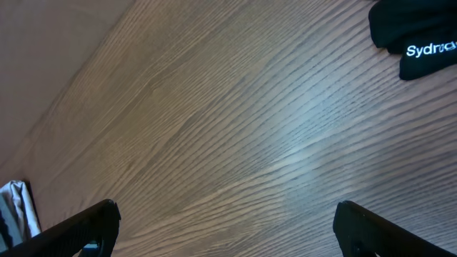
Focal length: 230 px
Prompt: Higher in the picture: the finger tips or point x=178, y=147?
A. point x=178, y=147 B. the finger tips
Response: A

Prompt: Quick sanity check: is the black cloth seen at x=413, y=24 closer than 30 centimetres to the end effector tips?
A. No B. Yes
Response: B

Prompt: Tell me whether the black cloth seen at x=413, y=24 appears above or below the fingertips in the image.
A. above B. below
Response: A

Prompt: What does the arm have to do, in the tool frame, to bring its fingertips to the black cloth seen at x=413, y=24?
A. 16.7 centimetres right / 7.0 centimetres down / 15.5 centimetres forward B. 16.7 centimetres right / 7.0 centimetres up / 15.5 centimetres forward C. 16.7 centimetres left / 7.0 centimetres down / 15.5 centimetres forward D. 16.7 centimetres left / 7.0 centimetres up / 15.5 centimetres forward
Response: B

